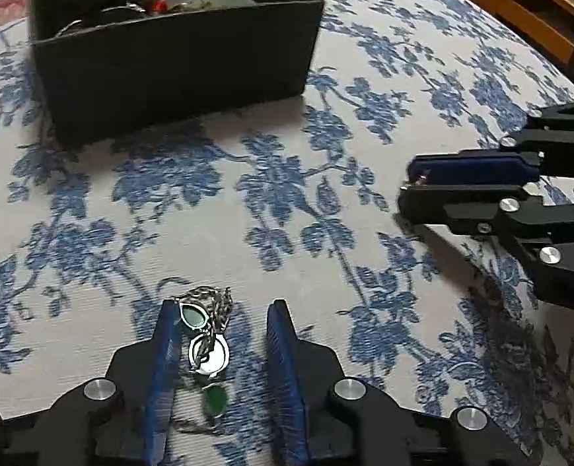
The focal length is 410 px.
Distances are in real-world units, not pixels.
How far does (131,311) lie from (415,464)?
100 millimetres

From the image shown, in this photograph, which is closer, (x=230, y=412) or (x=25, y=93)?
(x=230, y=412)

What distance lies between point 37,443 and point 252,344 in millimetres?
79

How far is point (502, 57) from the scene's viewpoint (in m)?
0.310

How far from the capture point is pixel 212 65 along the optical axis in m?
0.163

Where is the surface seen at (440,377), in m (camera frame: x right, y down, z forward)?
(0.058, 0.053, 0.135)

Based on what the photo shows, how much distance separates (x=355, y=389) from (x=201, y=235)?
89 millimetres

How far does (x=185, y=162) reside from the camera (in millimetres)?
169

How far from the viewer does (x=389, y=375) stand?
0.436ft

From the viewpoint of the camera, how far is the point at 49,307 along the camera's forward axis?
12.1cm

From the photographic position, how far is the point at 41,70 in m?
0.122

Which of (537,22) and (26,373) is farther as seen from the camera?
(537,22)

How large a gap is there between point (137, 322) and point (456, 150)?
18.3 cm

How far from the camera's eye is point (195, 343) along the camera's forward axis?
12.4 centimetres

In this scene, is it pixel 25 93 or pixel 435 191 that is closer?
pixel 435 191

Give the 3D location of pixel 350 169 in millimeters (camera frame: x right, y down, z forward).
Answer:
(30, -29, 185)

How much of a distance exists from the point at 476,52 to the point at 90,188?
0.318 m

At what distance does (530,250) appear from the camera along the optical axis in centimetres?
12.3

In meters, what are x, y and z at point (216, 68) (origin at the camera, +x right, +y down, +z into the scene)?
(-0.030, -0.072, 0.166)

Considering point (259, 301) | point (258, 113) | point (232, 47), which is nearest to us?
point (259, 301)

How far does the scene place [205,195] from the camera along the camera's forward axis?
161 millimetres

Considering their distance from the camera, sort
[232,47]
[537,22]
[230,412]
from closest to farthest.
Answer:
1. [230,412]
2. [232,47]
3. [537,22]

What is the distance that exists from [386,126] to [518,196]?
3.52 inches
